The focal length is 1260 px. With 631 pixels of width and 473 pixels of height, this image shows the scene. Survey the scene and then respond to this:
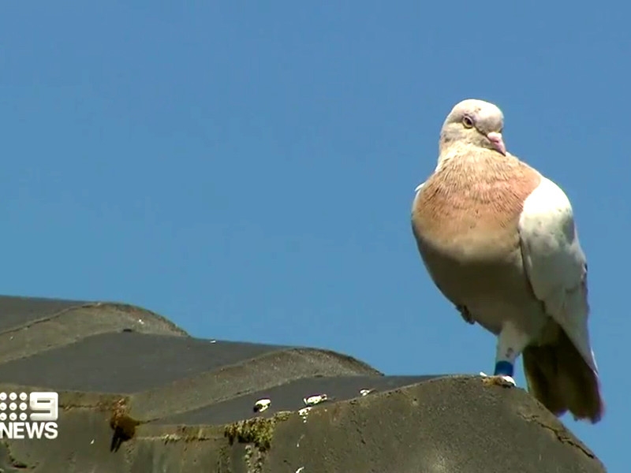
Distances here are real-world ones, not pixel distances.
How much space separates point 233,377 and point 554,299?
199 cm

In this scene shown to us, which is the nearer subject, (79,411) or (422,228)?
(79,411)

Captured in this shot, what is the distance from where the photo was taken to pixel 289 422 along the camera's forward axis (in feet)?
13.4

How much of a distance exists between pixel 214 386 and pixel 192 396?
14 centimetres

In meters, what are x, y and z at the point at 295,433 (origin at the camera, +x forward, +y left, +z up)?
(4.10, 0.07, -0.64)

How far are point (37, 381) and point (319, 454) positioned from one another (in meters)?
1.49

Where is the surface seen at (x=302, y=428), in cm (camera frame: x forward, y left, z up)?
(412, 4, -63)

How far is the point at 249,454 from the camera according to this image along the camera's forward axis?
4.02m

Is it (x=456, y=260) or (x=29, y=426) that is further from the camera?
(x=456, y=260)

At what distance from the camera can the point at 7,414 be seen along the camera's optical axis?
482cm

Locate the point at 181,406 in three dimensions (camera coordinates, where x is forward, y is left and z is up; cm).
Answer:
(479, 51, -64)

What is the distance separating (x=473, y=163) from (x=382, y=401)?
2340mm

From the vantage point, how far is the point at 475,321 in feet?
21.0

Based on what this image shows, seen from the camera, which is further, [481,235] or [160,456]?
[481,235]

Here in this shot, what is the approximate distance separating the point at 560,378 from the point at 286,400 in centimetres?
258

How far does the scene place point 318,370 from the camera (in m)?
5.40

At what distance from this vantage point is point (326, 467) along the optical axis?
4133 mm

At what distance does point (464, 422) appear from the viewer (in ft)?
14.8

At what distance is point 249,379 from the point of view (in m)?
5.07

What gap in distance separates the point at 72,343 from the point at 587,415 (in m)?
2.74

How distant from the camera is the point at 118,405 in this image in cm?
470
